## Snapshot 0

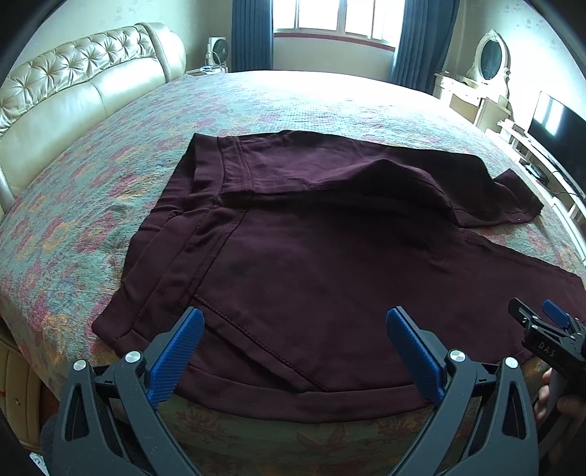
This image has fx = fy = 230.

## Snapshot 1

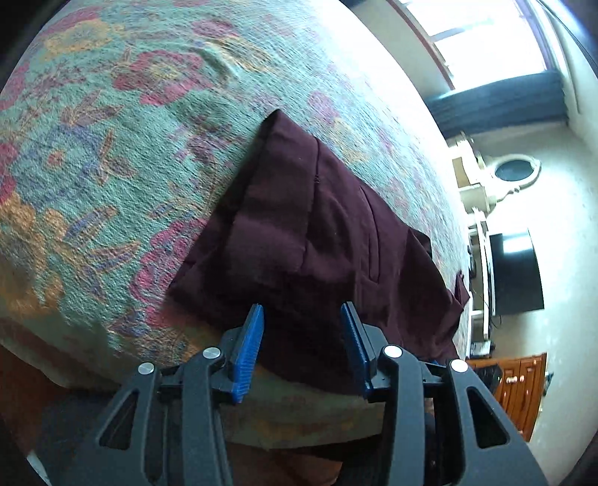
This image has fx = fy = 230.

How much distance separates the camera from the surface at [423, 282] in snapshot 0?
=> 18.3 cm
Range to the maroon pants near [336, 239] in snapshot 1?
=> 14.5 cm
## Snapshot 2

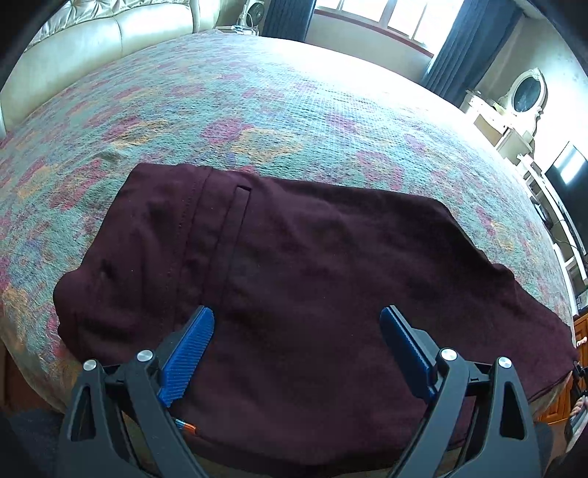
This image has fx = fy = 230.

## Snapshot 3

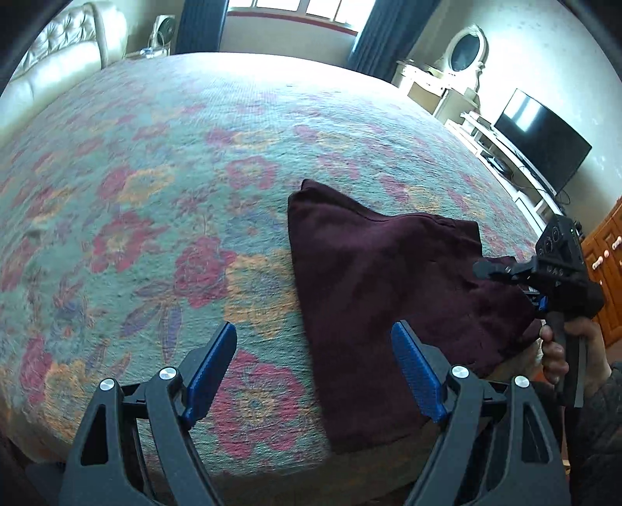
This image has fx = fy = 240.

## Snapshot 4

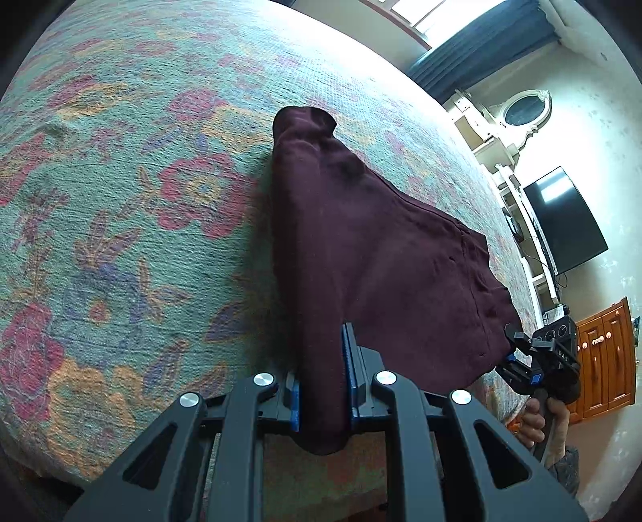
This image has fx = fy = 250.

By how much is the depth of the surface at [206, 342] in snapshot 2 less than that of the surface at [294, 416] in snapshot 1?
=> 4.2 cm
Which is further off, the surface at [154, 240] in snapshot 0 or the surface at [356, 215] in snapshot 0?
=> The surface at [356, 215] in snapshot 0
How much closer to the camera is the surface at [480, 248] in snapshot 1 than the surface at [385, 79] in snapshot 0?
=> 50.7 cm
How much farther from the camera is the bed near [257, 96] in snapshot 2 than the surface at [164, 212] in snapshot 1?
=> 18.7 cm
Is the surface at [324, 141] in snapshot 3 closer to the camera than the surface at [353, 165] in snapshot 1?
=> No
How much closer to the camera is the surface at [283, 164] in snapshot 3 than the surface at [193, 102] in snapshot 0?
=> 27.6 cm
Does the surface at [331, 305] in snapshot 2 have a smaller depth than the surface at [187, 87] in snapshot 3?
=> Yes
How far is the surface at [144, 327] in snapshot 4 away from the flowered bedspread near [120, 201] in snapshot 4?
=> 7.7 cm
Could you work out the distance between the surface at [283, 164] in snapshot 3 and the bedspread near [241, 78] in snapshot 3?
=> 51.3 cm
